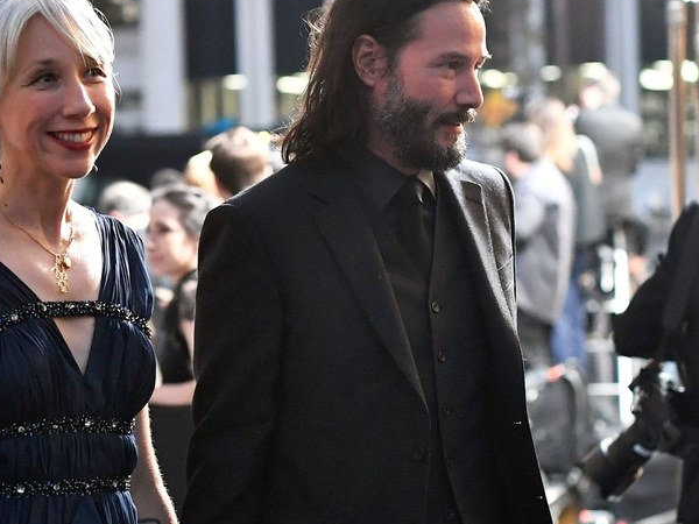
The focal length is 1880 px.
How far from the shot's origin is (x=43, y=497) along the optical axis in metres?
2.93

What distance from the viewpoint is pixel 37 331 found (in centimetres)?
293

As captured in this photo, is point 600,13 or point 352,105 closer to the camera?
point 352,105

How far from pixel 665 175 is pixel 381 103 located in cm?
4011

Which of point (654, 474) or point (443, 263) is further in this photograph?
point (654, 474)

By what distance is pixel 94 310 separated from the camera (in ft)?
9.95

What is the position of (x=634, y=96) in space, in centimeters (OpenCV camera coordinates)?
(671, -392, 4470)

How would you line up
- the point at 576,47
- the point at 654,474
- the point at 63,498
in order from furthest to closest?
the point at 576,47
the point at 654,474
the point at 63,498

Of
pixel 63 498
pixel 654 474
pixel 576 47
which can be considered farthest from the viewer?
pixel 576 47

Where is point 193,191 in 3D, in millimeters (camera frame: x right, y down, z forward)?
(-528, -239, 6370)

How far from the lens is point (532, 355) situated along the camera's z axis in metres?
11.8

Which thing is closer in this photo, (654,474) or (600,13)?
(654,474)

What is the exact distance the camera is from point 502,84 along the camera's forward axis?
43.3 metres

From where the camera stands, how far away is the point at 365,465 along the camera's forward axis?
3207 millimetres

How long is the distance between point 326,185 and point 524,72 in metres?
37.9

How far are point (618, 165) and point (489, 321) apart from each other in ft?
36.7

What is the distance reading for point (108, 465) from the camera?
9.84ft

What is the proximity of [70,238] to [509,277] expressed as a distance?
849 millimetres

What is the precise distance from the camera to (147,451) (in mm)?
3219

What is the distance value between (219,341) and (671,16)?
480 cm

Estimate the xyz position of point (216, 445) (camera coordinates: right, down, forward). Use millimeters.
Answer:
(-226, 311, 3186)

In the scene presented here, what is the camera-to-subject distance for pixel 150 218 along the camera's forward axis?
6.21 meters

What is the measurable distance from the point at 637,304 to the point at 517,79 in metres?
35.4
